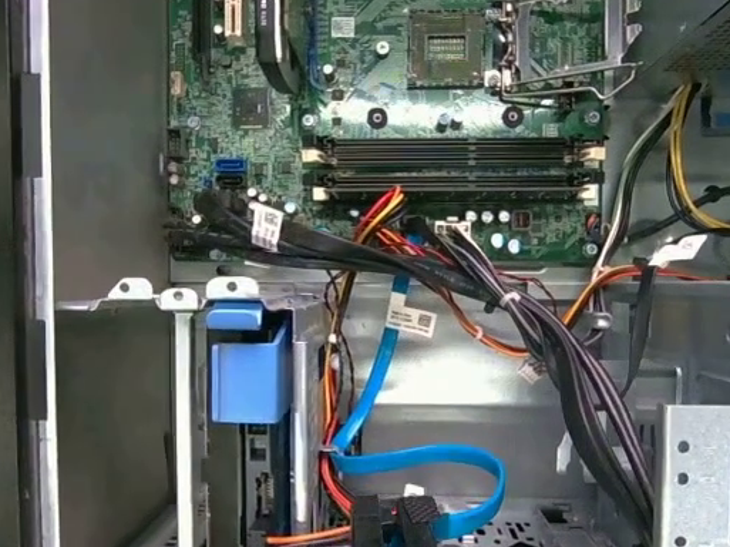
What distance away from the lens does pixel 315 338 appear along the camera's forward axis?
23.3 cm

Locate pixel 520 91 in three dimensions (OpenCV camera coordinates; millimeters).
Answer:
(85, -100, 318)

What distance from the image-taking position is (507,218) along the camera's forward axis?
0.307m

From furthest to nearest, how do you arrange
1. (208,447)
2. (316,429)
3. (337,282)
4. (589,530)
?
(589,530) > (337,282) > (316,429) > (208,447)

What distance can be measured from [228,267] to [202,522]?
0.173m

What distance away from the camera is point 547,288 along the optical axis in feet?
1.058

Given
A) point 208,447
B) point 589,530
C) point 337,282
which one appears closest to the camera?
point 208,447

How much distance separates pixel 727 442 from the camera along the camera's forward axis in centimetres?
17.0

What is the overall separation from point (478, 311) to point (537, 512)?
0.123 metres

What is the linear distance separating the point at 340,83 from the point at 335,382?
0.551 feet

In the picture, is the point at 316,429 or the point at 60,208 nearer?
the point at 60,208

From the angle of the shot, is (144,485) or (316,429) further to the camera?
(144,485)

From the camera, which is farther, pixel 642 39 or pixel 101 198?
pixel 642 39

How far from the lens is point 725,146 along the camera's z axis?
32.2 centimetres

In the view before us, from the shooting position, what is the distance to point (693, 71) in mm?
286

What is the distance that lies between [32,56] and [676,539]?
0.250 metres

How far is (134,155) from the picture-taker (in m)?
0.277

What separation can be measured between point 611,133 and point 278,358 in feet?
0.799

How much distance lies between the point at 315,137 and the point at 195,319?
0.479 feet

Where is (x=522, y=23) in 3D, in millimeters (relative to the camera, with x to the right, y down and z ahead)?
(85, -134, 311)

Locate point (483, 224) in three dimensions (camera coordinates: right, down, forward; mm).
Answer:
(65, -27, 315)

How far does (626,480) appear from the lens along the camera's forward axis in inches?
8.01

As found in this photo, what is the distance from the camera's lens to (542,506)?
1.077 ft
